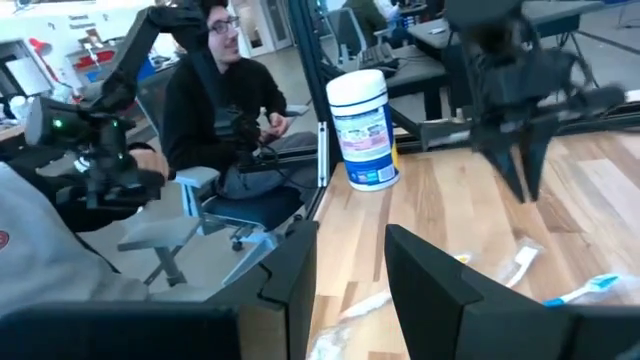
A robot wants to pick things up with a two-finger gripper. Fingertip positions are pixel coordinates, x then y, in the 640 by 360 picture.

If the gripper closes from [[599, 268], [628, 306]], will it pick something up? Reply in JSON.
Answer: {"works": true}

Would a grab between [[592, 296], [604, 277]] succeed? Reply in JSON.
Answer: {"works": false, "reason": "slips"}

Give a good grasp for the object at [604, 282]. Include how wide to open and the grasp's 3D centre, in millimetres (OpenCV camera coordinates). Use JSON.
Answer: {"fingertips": [[592, 273], [618, 301]], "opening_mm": 38, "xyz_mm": [307, 114, 347]}

